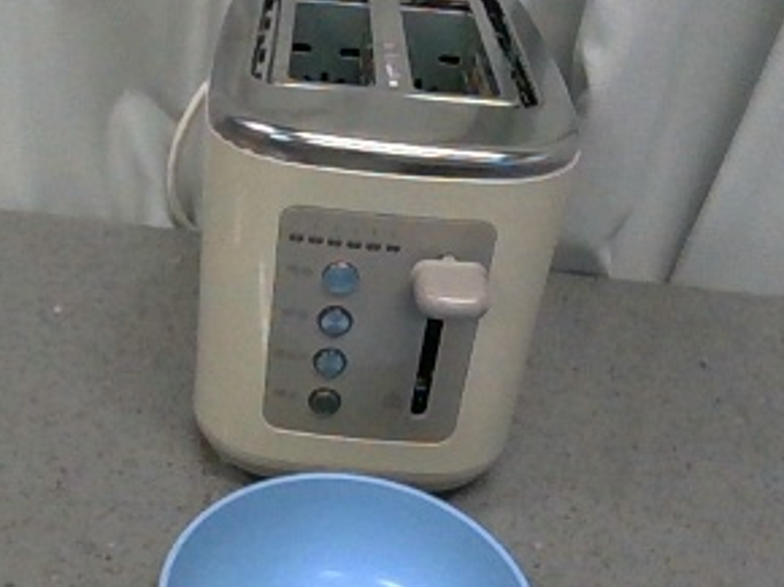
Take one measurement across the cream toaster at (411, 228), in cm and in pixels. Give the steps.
Real span: about 14.2 cm
Endpoints: (202, 209), (555, 242)
Span in pixels = sqrt((555 - 202)^2 + (242 - 209)^2) = 355 px
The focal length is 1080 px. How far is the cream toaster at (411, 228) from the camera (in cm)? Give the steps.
Distance = focal length * real span / span in pixels = 1080 * 14.2 / 355 = 43.2 cm
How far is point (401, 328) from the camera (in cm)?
43.8
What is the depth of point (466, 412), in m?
0.467
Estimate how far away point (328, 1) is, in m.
0.532
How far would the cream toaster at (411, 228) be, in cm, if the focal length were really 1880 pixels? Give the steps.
Distance = focal length * real span / span in pixels = 1880 * 14.2 / 355 = 75.2 cm
